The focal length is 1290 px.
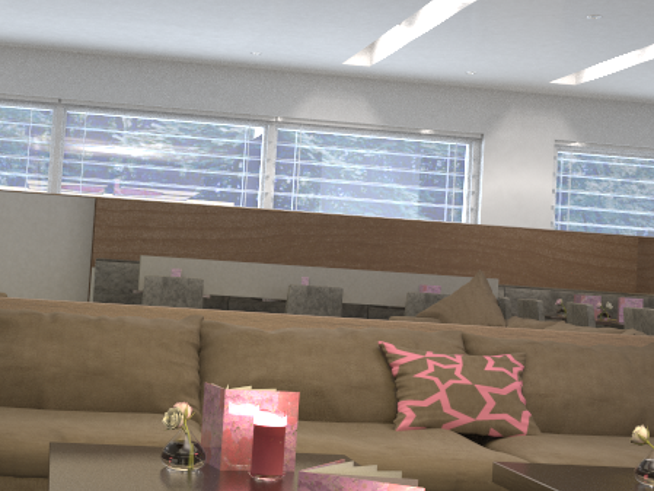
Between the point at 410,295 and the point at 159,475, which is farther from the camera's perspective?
the point at 410,295

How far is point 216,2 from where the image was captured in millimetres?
8028

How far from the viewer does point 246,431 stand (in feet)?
8.46

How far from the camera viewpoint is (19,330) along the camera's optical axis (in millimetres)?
3553

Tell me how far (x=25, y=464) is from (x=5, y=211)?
1062mm

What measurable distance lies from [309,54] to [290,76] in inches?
34.1

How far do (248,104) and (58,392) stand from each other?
7.20m

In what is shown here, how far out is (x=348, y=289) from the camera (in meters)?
4.05

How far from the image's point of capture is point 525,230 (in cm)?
417

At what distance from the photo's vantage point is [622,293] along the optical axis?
13.9 ft

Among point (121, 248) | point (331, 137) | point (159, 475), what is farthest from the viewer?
point (331, 137)

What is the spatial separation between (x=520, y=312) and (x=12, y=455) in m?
1.81

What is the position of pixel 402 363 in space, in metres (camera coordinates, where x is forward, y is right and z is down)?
(3.68, 0.21, 0.33)

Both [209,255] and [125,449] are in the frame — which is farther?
[209,255]

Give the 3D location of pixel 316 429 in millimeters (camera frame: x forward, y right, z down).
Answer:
(3529, -29, 497)

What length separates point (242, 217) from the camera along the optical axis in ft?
13.1

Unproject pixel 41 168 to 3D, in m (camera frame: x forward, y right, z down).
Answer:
(10.33, -2.32, -0.63)

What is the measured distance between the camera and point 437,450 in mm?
3290

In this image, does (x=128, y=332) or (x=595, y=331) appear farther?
(x=595, y=331)

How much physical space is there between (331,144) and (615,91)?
93.5 inches

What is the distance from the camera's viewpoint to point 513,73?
33.1 ft

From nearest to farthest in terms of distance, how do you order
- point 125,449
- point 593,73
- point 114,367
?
1. point 125,449
2. point 114,367
3. point 593,73

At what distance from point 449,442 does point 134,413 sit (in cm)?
86
